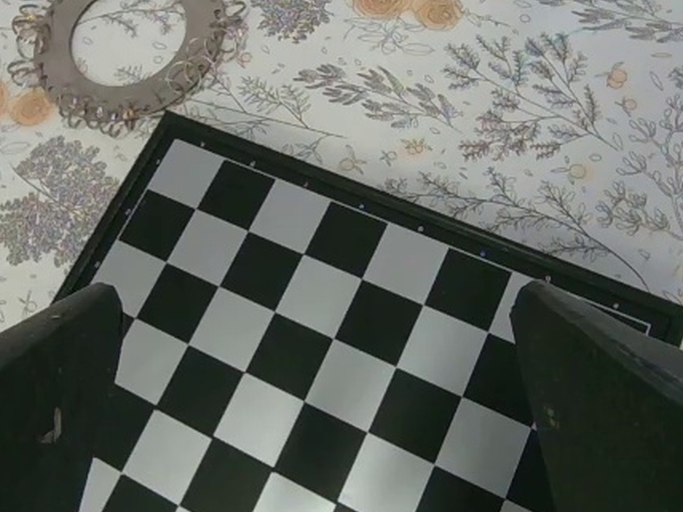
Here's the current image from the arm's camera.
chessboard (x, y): (308, 378)
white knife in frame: No.
